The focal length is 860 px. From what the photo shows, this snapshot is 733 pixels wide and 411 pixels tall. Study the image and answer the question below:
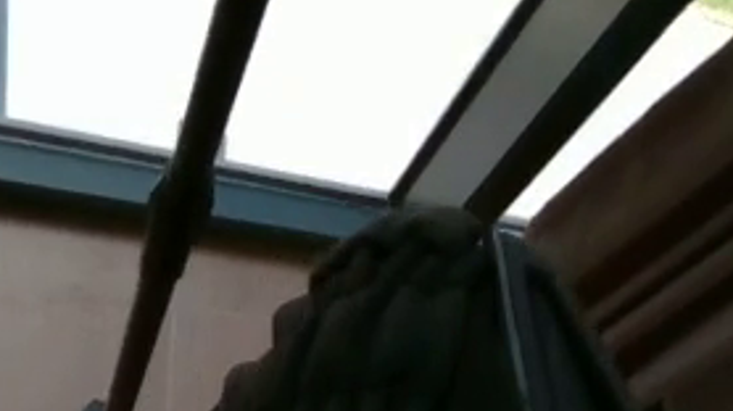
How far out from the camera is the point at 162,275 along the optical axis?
0.476 m

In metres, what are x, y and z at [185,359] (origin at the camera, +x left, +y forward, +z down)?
(0.270, 1.276, 0.234)

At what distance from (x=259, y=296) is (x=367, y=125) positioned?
1.080ft

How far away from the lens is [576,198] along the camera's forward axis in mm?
1290

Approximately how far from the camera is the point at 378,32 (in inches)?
48.64

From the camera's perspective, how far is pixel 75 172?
1.329 metres

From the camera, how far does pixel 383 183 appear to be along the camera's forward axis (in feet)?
5.020

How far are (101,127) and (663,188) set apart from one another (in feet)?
2.823

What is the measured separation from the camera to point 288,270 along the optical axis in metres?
1.440

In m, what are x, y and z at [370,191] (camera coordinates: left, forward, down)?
(-0.009, 1.525, -0.022)

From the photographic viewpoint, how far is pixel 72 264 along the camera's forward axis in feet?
4.242

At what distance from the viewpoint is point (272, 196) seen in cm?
144.8

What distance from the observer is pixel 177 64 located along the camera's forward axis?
128.7 centimetres

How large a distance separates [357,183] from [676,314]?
1.968ft

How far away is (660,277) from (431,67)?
1.486ft

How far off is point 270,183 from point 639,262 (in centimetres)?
61.9

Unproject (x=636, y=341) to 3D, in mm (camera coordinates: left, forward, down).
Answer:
(-406, 1246, 204)
